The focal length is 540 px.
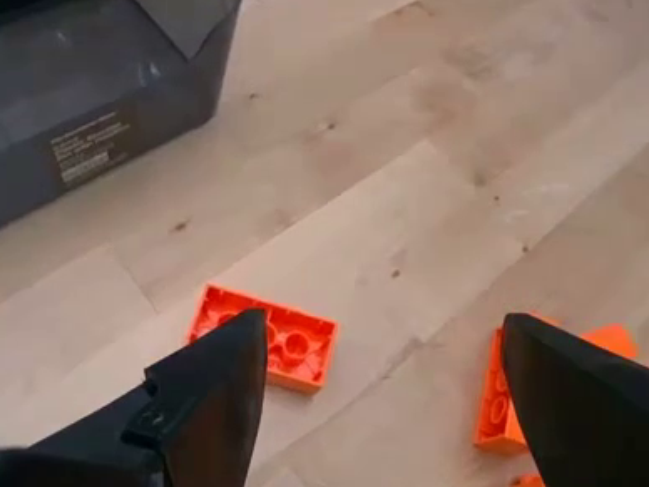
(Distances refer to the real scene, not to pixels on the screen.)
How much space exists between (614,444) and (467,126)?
314 mm

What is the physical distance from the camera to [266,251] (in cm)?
29.3

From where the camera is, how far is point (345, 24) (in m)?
0.38

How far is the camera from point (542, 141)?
0.37 m

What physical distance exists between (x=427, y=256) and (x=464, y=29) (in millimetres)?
195

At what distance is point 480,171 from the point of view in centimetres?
34.5

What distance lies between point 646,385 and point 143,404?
66mm

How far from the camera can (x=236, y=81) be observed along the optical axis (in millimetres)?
339

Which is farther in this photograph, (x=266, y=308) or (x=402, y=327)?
(x=402, y=327)

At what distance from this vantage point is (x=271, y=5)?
1.221ft

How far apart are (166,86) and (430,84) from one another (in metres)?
0.18

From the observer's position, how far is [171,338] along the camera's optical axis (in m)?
0.26

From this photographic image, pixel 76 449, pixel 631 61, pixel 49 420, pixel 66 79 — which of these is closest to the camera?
pixel 76 449

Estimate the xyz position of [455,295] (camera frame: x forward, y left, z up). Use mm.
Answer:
(303, -74, -29)

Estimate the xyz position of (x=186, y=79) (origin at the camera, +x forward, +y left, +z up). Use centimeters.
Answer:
(27.2, 6.9, 8.2)

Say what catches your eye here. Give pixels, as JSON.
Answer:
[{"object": "clear grey bin", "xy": [12, 94]}, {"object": "oblong orange block", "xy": [270, 335]}]

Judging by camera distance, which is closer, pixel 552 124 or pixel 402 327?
pixel 402 327

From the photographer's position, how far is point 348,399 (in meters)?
0.27
